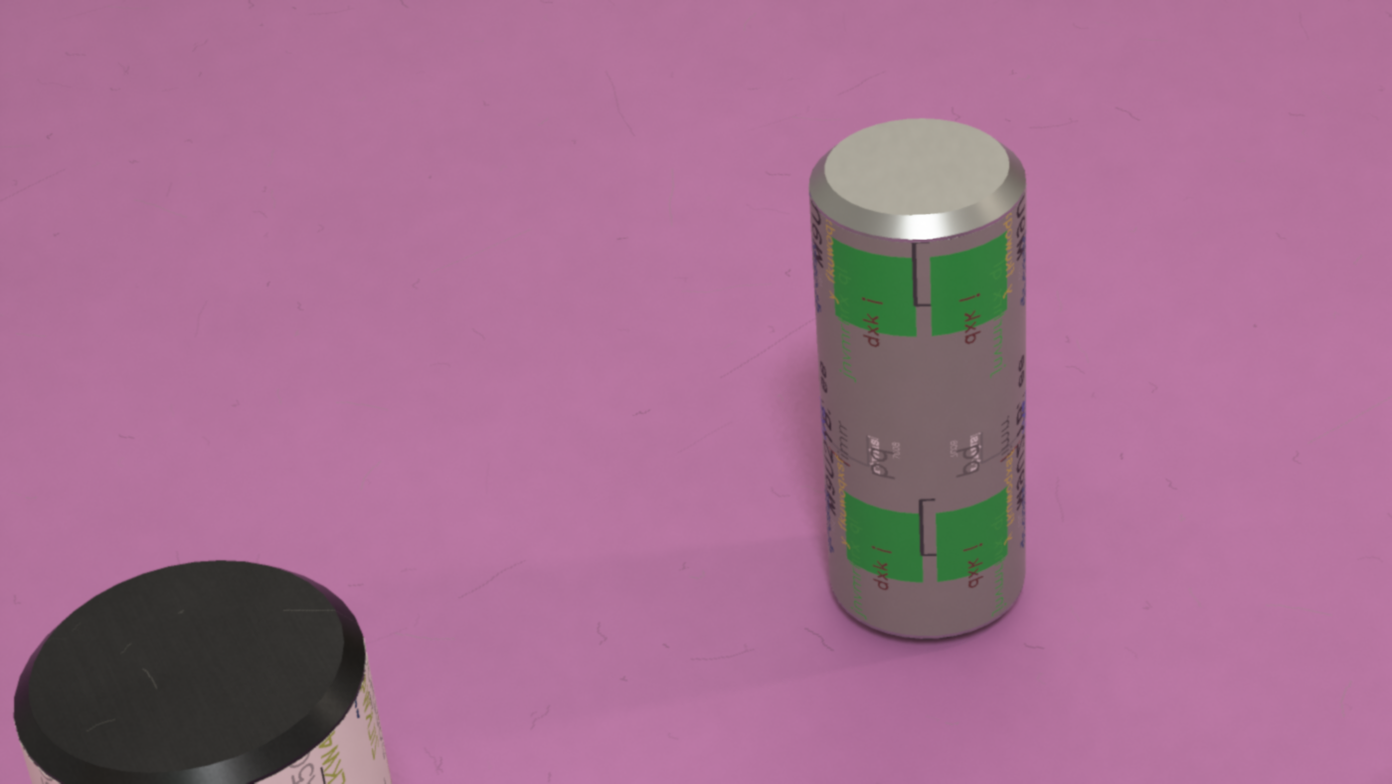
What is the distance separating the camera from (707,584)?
0.741 m

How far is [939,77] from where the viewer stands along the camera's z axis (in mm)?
956

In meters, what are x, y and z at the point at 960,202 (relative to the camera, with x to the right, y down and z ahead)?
(0.063, -0.045, 0.640)

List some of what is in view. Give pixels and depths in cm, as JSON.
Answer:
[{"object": "can", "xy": [922, 374], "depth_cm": 66.0}]

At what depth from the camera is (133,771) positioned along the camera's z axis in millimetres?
537

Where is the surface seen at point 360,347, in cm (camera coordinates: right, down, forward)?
(-10.6, -1.4, 84.5)

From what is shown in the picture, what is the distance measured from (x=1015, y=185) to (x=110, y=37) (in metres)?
0.489

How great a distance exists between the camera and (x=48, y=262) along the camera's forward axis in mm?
899

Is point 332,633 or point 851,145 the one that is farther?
point 851,145

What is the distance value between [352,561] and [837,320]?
0.176 meters

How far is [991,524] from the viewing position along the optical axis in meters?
0.694

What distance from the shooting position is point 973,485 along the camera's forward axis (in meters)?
0.683

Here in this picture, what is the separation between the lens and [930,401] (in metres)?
0.664

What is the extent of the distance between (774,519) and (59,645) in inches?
9.79

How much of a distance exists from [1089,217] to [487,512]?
0.233m

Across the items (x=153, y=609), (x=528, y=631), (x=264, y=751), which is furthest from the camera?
(x=528, y=631)

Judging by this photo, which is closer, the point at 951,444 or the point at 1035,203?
the point at 951,444

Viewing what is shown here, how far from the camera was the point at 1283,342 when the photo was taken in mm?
813
